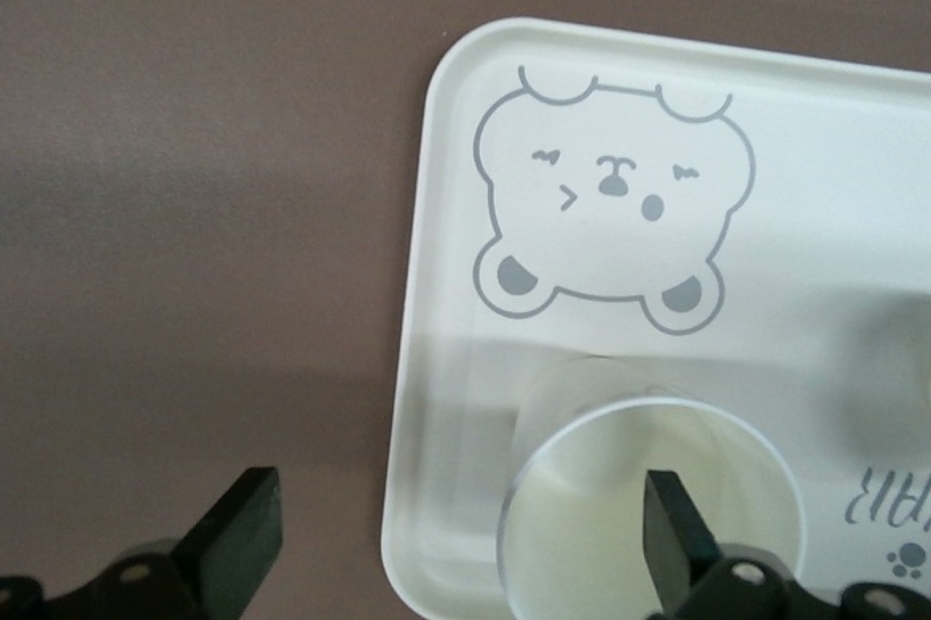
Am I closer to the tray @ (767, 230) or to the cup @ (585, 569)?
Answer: closer: the cup
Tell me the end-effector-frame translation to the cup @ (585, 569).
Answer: 1.5 inches to the right, 1.4 inches down, 1.1 inches forward
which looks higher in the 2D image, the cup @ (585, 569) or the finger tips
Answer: the finger tips
